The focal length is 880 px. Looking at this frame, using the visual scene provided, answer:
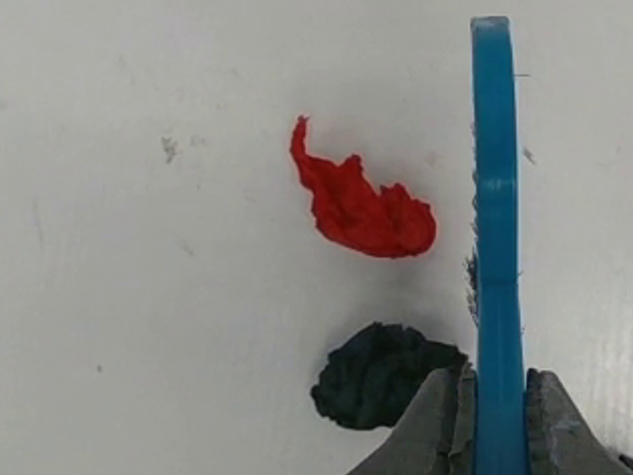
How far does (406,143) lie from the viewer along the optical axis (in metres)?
0.319

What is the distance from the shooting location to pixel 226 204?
1.093 feet

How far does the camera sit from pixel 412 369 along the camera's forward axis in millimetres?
292

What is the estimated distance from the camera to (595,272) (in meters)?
0.297

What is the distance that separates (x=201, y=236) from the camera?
33.4 centimetres

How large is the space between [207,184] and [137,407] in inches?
3.33

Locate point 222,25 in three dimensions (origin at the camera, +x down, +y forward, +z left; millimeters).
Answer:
(-78, 340, 31)

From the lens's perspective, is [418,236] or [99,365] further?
[99,365]

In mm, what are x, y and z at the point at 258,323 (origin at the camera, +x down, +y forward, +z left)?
(31, 326, 18)

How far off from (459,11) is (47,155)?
0.528 feet

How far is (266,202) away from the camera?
329mm

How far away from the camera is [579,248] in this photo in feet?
0.981

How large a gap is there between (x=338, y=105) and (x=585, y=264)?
4.21 inches

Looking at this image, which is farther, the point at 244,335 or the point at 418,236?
the point at 244,335

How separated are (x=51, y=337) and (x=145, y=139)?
7.9cm

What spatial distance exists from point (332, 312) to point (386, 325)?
2.0 cm

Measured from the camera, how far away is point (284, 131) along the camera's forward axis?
13.01 inches

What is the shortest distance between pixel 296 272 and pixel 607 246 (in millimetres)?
113

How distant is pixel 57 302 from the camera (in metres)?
0.345

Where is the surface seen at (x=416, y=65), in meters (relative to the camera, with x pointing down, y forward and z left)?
(-0.063, 0.320, -0.039)
